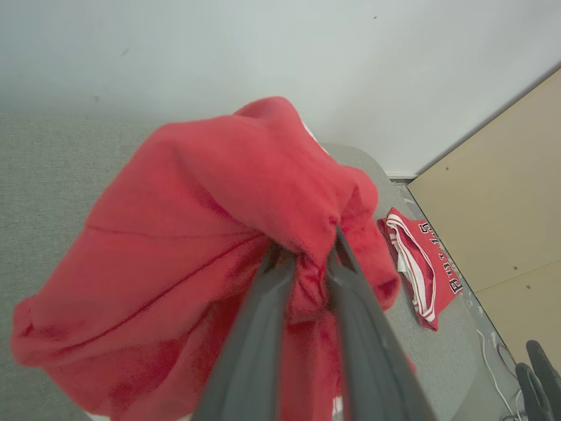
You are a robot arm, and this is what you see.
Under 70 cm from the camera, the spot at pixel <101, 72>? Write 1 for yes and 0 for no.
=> 1
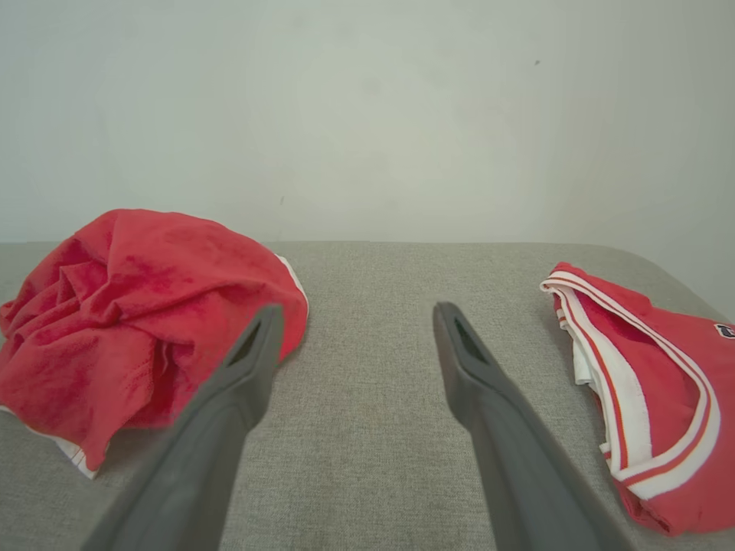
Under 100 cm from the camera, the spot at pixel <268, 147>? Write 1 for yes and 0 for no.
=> 1
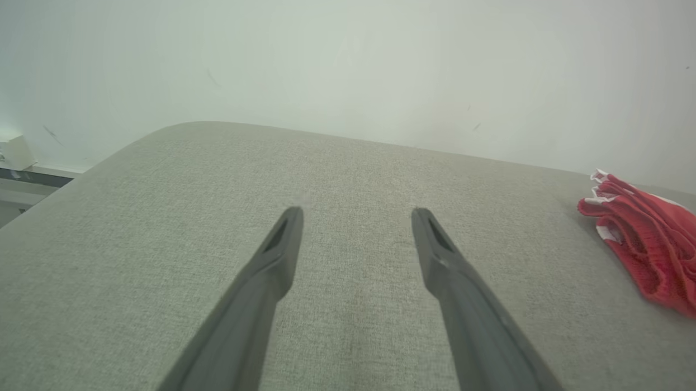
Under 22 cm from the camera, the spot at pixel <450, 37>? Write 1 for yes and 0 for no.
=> 0
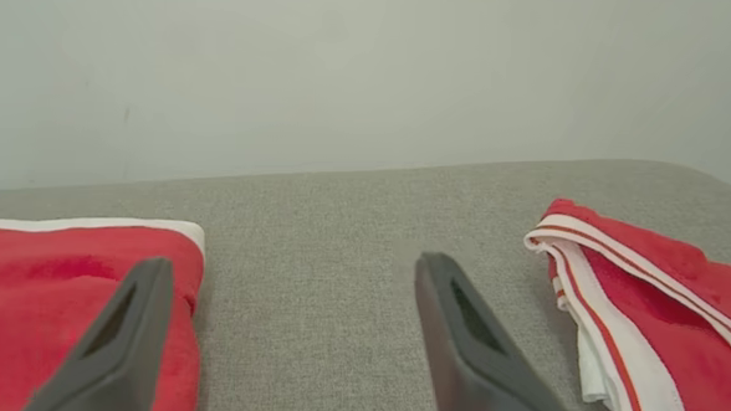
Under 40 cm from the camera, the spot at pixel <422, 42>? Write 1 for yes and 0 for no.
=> 0
